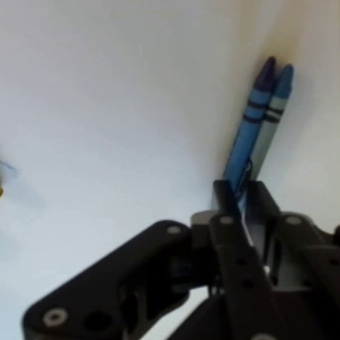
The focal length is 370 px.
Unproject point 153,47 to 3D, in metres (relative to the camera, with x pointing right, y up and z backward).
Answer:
(-0.006, 0.044, -0.132)

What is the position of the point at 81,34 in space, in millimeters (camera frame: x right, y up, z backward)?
(-30, 46, -125)

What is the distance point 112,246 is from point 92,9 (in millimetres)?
114

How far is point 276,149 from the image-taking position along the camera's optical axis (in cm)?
17.0

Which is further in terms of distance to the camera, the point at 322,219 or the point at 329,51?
the point at 322,219

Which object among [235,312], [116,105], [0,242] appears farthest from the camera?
[0,242]

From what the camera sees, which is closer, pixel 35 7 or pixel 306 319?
pixel 306 319

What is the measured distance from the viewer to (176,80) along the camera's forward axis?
141 mm

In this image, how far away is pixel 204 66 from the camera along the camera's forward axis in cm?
14.0

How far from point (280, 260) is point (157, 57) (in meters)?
0.084

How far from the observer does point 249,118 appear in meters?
0.149

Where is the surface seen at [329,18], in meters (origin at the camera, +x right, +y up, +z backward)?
(0.060, 0.057, -0.138)

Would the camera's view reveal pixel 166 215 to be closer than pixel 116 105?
No

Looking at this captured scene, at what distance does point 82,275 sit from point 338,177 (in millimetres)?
144

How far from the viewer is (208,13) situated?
12.8 centimetres

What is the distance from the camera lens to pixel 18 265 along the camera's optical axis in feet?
0.605

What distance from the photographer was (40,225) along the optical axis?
0.563 feet

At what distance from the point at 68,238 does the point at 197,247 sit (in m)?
0.083

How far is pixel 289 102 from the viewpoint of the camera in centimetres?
15.6

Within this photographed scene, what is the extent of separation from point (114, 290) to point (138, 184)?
0.258 ft

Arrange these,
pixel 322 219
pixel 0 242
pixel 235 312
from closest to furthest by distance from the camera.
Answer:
pixel 235 312
pixel 0 242
pixel 322 219

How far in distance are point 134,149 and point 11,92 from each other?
0.170ft

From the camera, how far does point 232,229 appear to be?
0.399 feet
